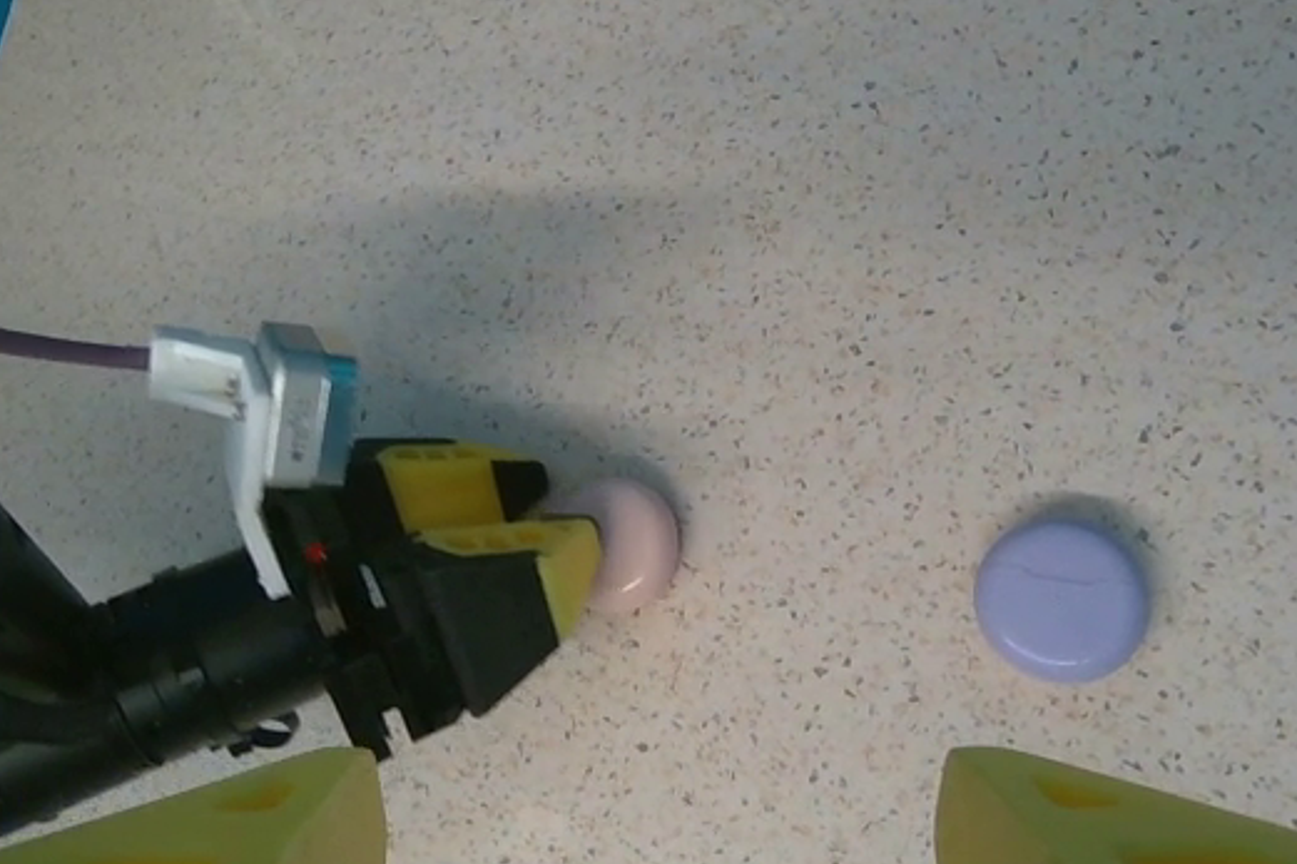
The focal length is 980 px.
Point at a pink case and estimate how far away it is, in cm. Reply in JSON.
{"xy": [628, 544], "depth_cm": 34.3}
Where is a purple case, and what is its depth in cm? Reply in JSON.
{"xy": [1064, 596], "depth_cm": 28.5}
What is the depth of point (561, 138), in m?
0.43
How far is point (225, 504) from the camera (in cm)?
46.5
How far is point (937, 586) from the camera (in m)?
0.32
